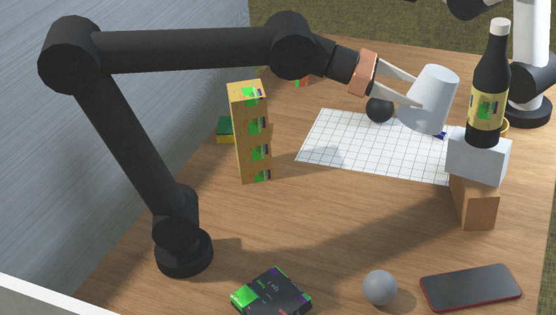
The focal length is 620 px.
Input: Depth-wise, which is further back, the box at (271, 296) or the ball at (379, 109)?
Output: the ball
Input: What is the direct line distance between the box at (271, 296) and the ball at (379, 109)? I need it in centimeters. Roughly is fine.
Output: roughly 56 cm
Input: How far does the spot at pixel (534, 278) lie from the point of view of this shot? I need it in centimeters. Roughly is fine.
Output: roughly 107 cm
